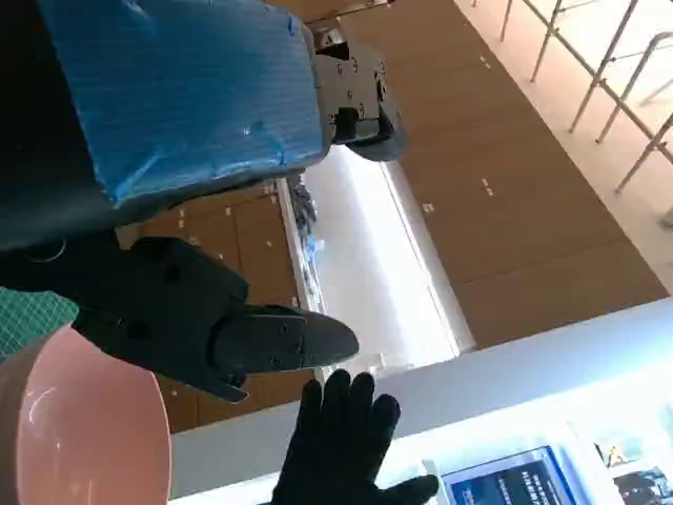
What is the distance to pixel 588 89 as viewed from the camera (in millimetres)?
2738

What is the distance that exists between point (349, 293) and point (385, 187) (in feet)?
2.35

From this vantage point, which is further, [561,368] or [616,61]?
[616,61]

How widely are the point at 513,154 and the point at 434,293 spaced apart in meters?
0.95

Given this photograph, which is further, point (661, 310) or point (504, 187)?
point (504, 187)

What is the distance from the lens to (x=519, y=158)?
225.3 cm

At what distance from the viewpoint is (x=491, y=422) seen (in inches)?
38.65

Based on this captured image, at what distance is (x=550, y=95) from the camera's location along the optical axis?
2.89m

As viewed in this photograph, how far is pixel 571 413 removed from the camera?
1.01 m

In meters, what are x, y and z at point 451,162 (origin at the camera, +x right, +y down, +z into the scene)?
(0.655, -0.521, 2.317)

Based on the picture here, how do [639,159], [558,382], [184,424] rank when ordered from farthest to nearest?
[639,159]
[184,424]
[558,382]

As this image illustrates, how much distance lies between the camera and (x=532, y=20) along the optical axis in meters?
3.25

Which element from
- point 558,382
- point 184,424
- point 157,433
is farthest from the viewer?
point 184,424

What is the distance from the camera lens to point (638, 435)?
3.315ft

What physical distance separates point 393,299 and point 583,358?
119.6 centimetres

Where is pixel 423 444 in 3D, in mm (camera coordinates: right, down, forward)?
(214, 460, 998)

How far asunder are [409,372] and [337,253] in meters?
1.34

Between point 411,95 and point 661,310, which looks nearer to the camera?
point 661,310

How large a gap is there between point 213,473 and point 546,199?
6.393ft

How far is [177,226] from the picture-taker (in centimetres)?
214.8

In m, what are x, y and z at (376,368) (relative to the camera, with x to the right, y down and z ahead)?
(0.202, 0.548, 1.989)

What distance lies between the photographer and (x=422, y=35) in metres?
2.94

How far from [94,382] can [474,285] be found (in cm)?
180.6
